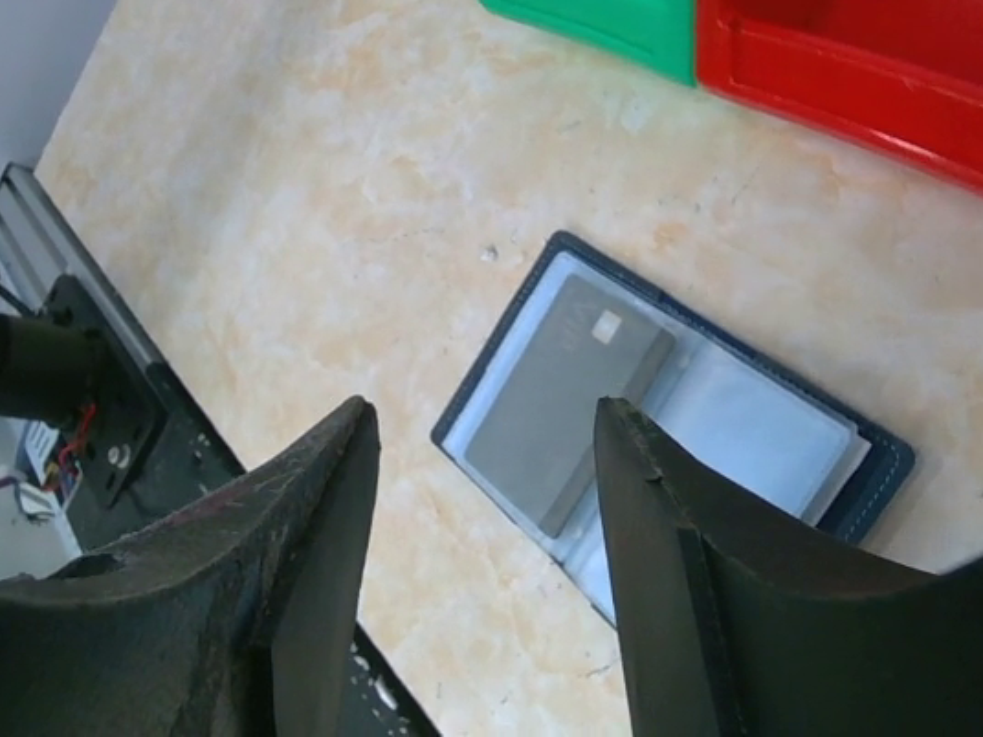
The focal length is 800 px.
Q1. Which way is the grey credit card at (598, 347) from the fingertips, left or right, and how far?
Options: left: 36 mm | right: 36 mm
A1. right: 36 mm

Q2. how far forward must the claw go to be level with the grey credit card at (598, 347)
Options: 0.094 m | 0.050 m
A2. 0.094 m

